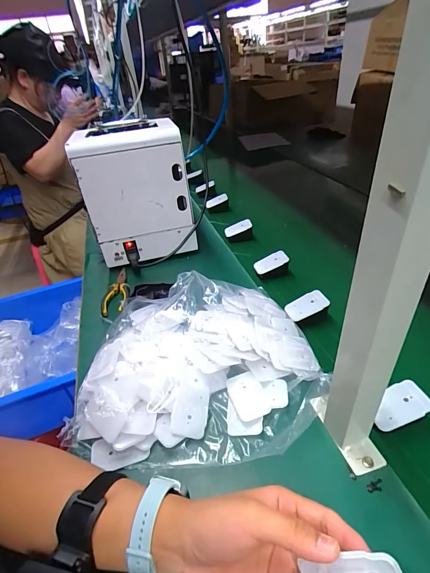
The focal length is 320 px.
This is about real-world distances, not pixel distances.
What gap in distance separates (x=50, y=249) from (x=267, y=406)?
4.474 ft

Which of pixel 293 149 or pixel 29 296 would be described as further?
pixel 293 149

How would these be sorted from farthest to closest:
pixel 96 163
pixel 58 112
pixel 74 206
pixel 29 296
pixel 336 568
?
1. pixel 74 206
2. pixel 58 112
3. pixel 29 296
4. pixel 96 163
5. pixel 336 568

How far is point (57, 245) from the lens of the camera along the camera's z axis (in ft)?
4.654

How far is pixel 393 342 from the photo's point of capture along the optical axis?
0.283 m

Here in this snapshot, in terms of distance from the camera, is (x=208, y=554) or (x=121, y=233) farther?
(x=121, y=233)

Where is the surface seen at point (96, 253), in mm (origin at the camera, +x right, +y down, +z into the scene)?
(-301, -84, 817)

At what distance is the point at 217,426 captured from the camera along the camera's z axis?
40.8cm

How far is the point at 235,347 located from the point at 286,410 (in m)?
0.110

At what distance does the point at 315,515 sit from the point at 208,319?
0.284 m

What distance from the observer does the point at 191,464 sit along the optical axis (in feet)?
1.220

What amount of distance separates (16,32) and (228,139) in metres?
1.066

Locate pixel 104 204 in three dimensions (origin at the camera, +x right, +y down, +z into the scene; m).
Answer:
(-0.224, -0.167, 0.652)

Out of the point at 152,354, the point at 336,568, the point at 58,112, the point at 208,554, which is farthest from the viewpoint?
the point at 58,112

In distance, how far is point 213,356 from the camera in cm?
45.3

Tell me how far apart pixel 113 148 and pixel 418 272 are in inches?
21.59

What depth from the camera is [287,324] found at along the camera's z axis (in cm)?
51.8

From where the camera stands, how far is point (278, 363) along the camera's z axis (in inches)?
17.42

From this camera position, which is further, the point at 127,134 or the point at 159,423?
the point at 127,134

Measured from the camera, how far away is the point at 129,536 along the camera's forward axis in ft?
0.885

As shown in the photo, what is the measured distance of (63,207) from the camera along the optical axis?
136.9cm

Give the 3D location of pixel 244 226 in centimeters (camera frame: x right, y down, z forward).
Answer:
(7.3, -15.0, 80.0)

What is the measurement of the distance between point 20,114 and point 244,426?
1.432 meters
